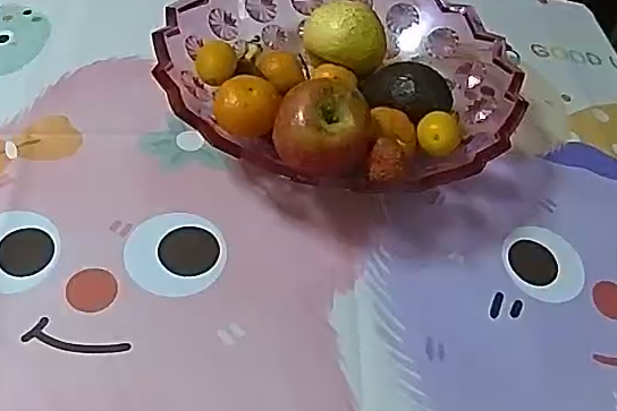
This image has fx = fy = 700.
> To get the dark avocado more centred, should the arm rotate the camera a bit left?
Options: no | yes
no
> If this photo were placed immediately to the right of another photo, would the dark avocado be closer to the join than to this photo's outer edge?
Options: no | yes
no
